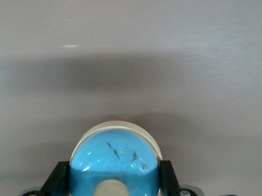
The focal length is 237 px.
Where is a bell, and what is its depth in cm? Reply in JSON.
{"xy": [115, 182], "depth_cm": 12.6}
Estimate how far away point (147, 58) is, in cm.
18.5
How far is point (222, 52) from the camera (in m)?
0.18
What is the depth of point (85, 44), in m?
0.19
